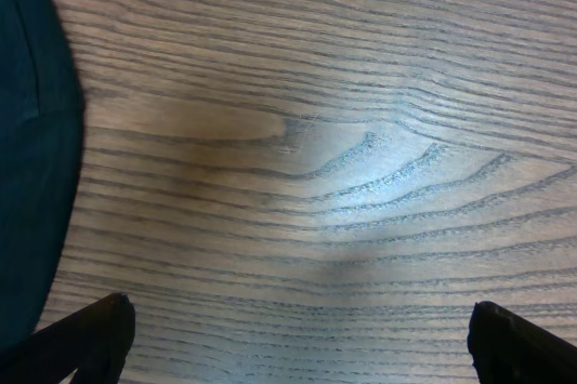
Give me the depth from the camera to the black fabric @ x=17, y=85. 142 millimeters
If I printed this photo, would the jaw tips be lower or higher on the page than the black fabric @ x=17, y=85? lower
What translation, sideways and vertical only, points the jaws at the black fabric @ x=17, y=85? left by 116 millimeters, then up by 48 millimeters
